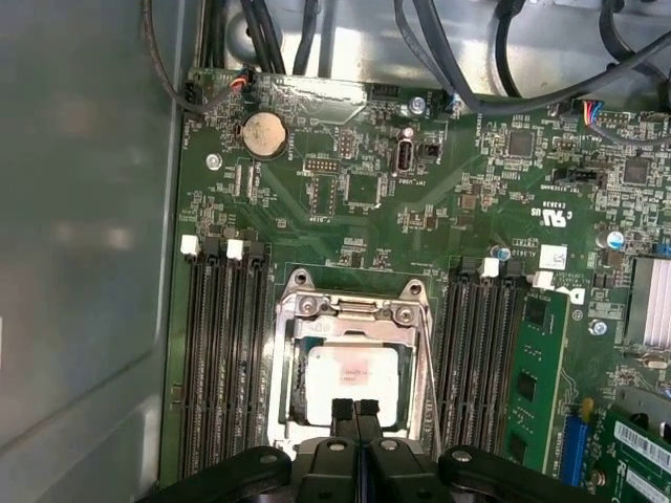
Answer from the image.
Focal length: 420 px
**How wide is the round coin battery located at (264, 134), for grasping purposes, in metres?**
0.020 metres

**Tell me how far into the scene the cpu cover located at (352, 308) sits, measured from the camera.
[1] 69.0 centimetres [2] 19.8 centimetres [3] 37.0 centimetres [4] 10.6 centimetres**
2

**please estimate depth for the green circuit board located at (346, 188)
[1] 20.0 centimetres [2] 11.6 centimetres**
1

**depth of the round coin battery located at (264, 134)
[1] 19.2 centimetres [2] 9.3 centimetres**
1

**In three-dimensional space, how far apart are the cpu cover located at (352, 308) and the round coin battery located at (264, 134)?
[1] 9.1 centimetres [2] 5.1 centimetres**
1

